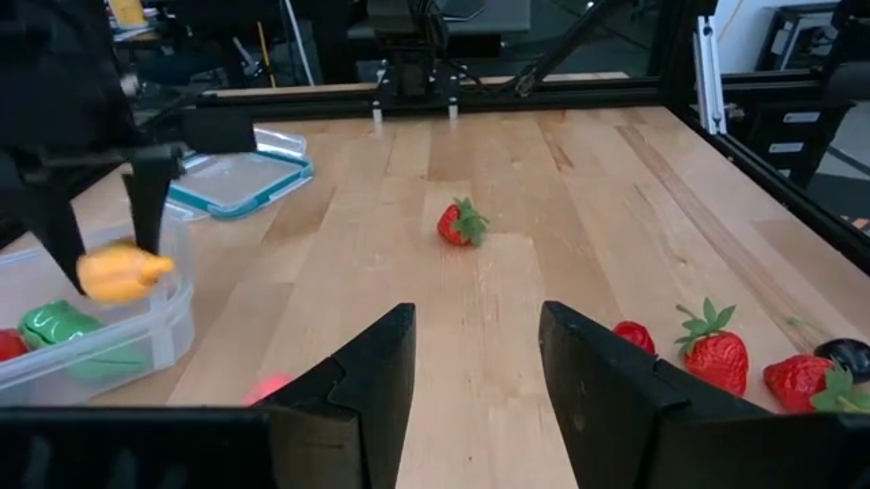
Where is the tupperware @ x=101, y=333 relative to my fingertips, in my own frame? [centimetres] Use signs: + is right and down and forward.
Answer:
-19.0, +6.5, +10.5
